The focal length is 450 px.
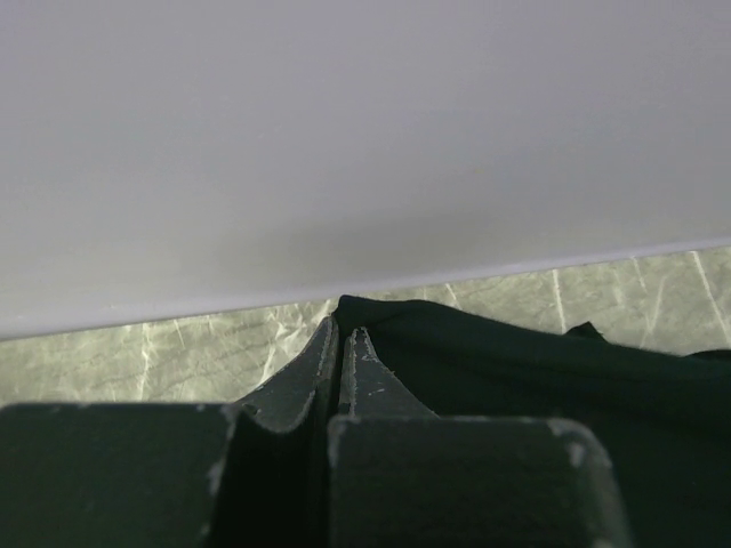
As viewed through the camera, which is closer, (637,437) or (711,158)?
(711,158)

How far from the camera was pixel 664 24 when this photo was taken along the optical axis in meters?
0.175

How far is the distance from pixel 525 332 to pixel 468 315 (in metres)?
0.040

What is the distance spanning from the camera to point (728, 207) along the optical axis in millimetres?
340

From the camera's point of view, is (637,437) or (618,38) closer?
(618,38)

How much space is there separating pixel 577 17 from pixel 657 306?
0.869 feet

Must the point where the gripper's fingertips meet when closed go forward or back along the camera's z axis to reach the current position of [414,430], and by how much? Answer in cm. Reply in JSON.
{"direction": "back", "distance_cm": 11.7}

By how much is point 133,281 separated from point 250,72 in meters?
0.140

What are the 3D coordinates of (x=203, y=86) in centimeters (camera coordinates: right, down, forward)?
(-5.4, -6.5, 15.0)

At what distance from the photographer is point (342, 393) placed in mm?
88

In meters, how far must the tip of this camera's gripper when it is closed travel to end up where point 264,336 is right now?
0.129

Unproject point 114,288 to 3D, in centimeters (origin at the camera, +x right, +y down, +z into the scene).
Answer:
(-13.3, 0.6, 23.7)

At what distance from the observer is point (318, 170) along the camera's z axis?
20.0 cm

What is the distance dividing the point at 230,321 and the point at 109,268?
7.2 cm

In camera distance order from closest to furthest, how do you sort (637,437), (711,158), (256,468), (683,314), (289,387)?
(256,468) < (289,387) < (711,158) < (637,437) < (683,314)

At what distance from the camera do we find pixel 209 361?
0.252 meters

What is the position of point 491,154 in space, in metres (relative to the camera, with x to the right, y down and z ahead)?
(0.063, -0.060, 0.220)

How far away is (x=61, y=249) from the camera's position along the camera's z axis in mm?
202

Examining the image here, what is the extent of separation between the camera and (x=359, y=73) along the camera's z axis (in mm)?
161

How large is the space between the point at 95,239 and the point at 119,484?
8.02 inches

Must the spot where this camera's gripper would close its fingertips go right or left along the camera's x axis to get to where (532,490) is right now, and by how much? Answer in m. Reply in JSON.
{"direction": "right", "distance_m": 0.017}

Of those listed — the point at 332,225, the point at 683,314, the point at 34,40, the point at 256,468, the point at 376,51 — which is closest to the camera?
the point at 256,468

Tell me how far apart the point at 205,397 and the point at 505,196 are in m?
0.201

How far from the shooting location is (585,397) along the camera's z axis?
29.7 cm

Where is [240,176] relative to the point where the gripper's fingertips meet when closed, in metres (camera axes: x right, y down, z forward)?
(-0.047, -0.061, 0.041)

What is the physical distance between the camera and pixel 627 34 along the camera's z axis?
0.572 ft

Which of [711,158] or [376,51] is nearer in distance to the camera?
[376,51]
